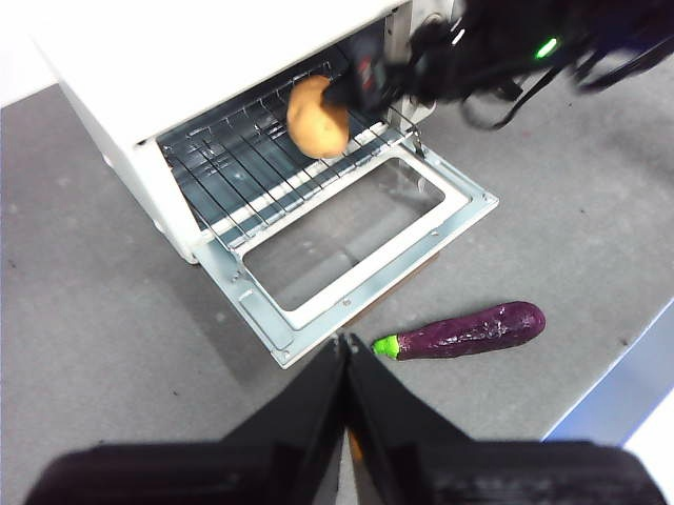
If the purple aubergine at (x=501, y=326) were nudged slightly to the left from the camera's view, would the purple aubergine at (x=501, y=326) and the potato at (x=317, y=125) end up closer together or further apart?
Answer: closer together
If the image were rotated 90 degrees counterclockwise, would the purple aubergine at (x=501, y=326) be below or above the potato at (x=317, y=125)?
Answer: above
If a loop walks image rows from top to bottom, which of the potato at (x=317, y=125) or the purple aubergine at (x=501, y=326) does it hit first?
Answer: the potato
